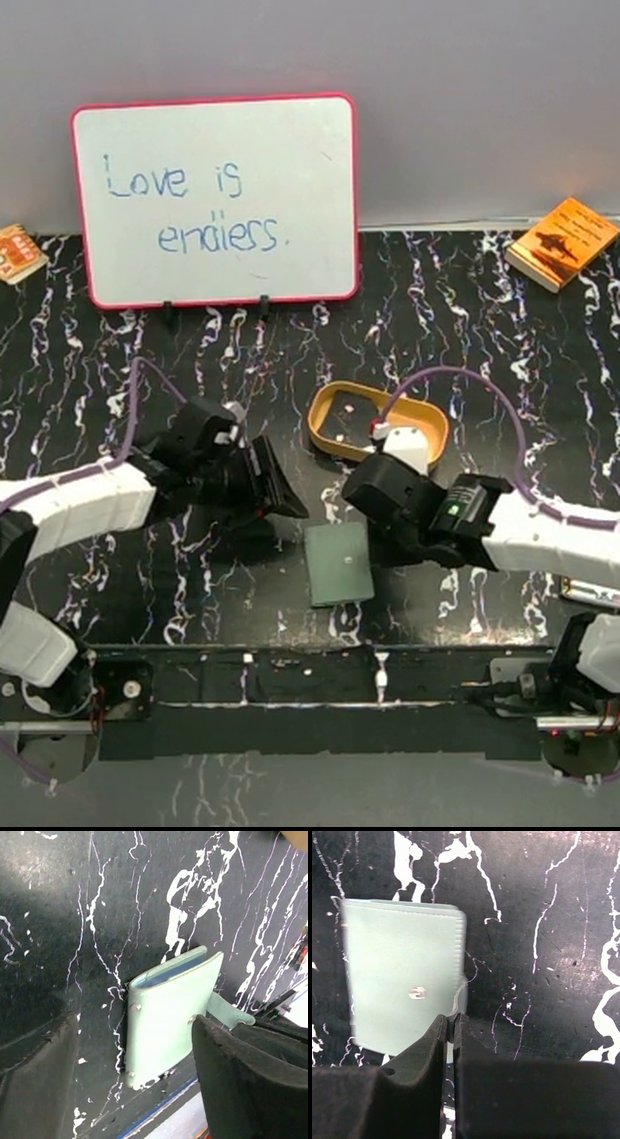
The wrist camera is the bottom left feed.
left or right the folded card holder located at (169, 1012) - right
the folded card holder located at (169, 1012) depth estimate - 21.5 cm
